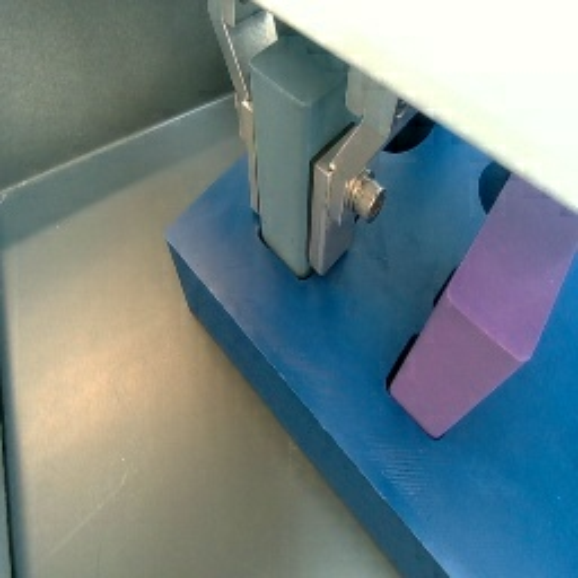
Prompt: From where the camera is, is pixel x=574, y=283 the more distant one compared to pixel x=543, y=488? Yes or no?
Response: Yes.

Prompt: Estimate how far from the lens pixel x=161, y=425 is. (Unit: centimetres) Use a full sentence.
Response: The distance from the camera to pixel x=161, y=425 comes out to 16.9 centimeters.

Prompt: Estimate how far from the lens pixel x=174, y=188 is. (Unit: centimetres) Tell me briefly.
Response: Pixel x=174, y=188 lies at roughly 22.9 centimeters from the camera.

